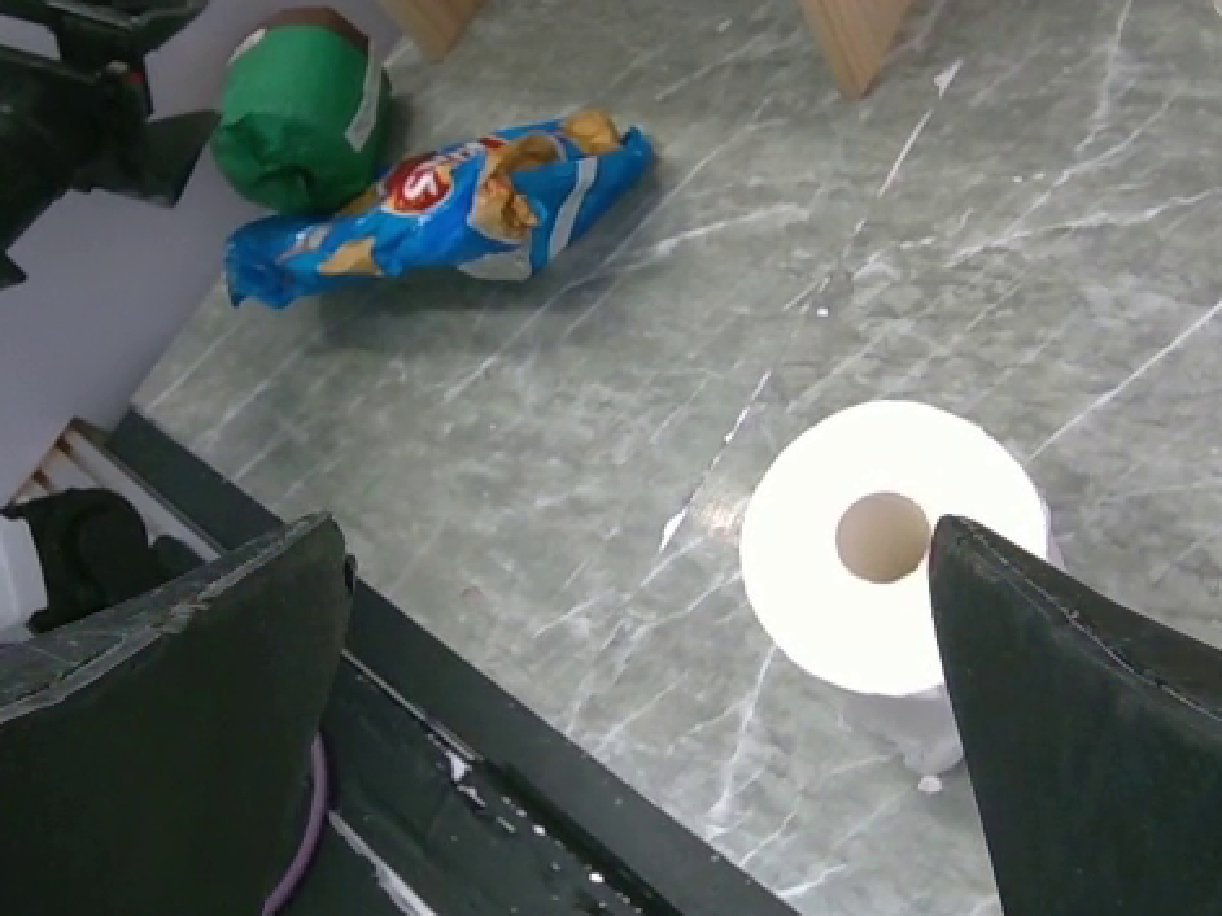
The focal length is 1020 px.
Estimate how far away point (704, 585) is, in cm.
50.3
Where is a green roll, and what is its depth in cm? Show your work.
Pixel: (307, 89)
Edge pixels: (225, 92), (384, 129)
Size in pixels = sqrt((384 - 225)**2 + (129 - 92)**2) = 163 px
Physical size ~ 11.4 cm
Depth = focal length * physical size / size in pixels = 1020 * 11.4 / 163 = 71.3 cm
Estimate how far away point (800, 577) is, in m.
0.370
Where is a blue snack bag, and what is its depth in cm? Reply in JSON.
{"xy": [491, 206], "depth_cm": 54.3}
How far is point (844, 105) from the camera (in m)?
0.608
